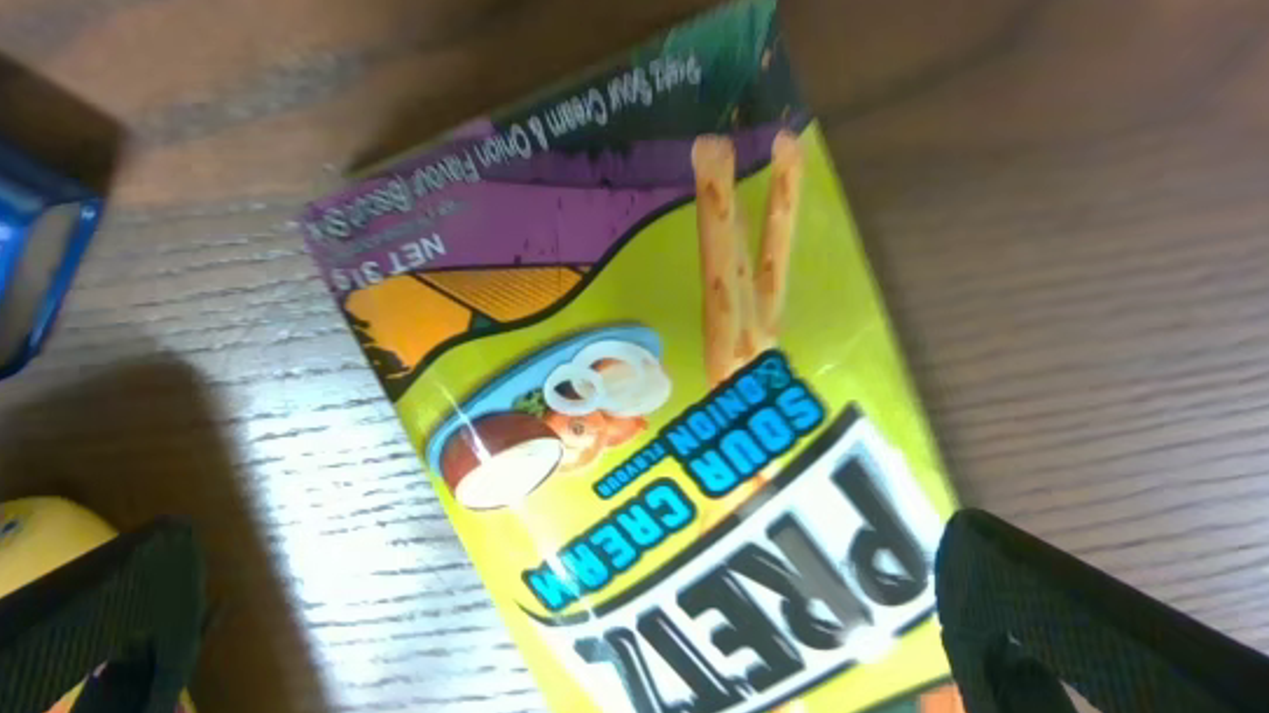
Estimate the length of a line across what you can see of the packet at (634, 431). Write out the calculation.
Real size: about 7.3 cm
Edge pixels: (441, 500), (890, 341)
Size in pixels = sqrt((890 - 441)^2 + (500 - 341)^2) = 476 px
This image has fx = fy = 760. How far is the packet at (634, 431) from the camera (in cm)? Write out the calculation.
Depth = focal length * real size / size in pixels = 760 * 7.3 / 476 = 11.7 cm
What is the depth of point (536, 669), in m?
0.125
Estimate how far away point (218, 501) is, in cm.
15.2
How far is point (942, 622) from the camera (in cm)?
9.3
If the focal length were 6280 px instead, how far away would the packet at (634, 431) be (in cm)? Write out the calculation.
Depth = focal length * real size / size in pixels = 6280 * 7.3 / 476 = 96.3 cm
